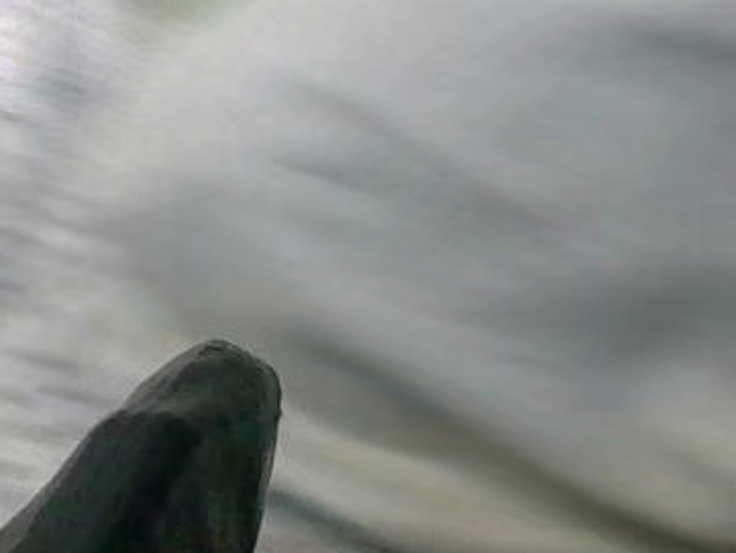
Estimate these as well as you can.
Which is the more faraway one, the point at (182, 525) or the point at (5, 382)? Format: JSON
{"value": "point at (5, 382)"}
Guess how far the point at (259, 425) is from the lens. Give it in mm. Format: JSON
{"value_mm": 95}
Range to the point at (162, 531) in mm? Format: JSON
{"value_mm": 66}
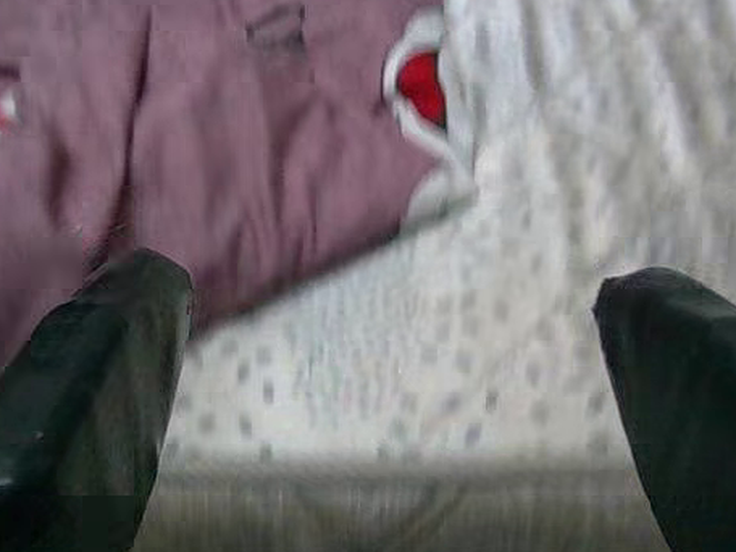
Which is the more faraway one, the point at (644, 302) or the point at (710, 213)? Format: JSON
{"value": "point at (710, 213)"}
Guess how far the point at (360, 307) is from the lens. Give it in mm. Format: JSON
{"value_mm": 308}
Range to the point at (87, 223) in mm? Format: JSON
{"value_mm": 257}
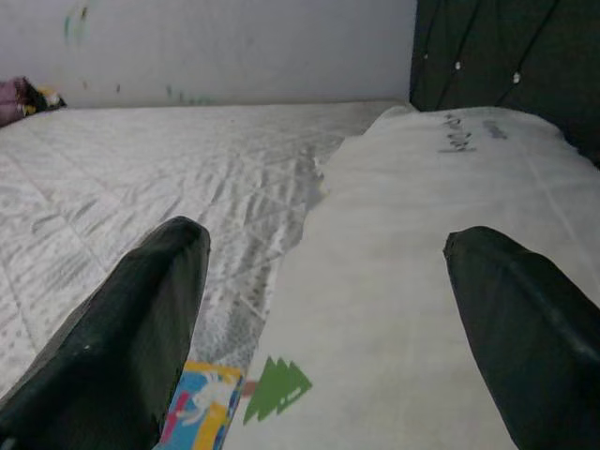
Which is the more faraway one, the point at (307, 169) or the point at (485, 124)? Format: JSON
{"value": "point at (307, 169)"}
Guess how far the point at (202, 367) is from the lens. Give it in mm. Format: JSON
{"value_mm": 351}
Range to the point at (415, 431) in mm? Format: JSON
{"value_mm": 165}
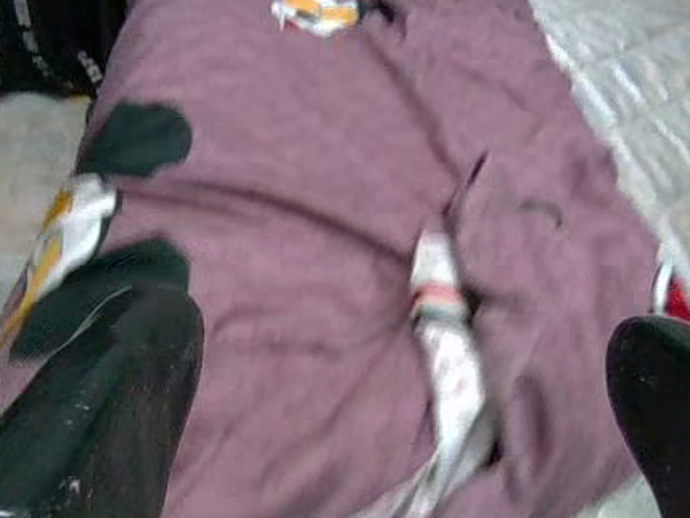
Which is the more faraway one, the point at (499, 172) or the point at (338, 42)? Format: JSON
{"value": "point at (338, 42)"}
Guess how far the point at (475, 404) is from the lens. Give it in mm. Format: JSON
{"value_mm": 259}
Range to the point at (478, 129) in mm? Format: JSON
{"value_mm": 546}
